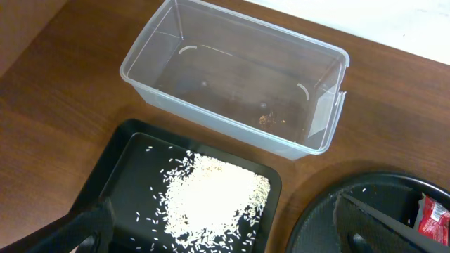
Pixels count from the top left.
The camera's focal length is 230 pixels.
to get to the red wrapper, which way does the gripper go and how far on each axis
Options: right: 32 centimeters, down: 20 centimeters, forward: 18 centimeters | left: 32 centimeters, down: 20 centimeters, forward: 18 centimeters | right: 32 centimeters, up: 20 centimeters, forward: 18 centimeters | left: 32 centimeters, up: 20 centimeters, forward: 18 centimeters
right: 32 centimeters, down: 20 centimeters, forward: 18 centimeters
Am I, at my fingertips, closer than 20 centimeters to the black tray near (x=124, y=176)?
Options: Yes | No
No
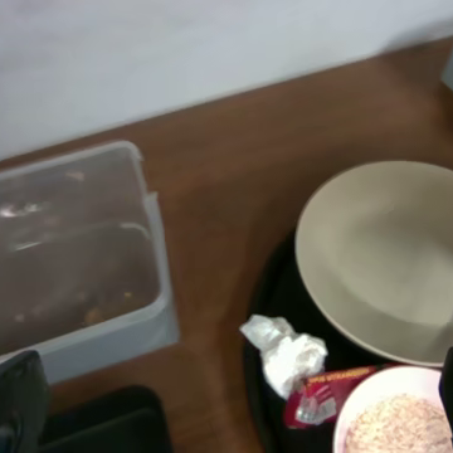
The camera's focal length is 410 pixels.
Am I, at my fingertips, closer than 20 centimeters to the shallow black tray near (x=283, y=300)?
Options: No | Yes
No
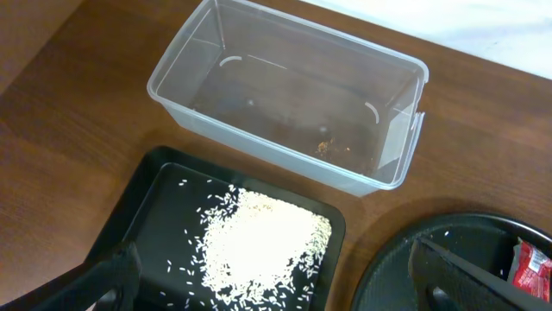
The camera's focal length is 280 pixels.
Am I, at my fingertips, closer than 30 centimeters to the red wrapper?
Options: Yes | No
No
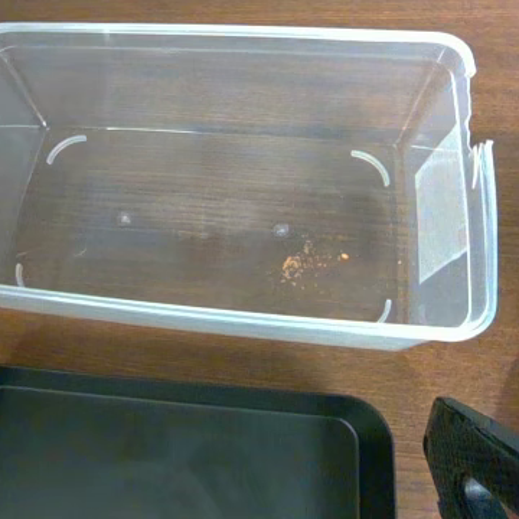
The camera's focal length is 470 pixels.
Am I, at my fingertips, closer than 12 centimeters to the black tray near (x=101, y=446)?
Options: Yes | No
No
